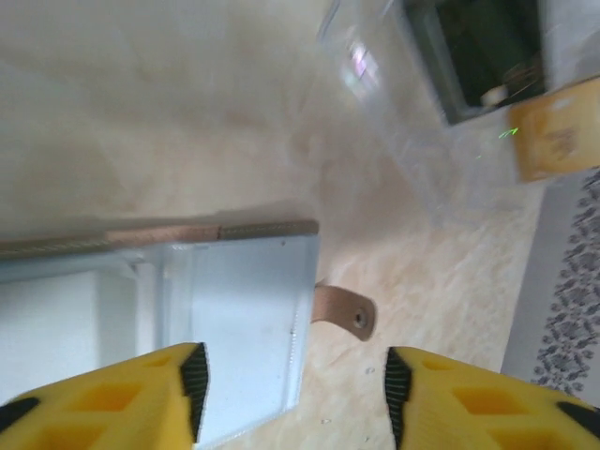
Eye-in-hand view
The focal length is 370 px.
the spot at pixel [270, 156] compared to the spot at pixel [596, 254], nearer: spot at pixel [270, 156]
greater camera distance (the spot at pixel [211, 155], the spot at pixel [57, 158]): spot at pixel [211, 155]
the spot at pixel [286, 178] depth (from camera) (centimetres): 17.3
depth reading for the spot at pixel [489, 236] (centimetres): 41.0
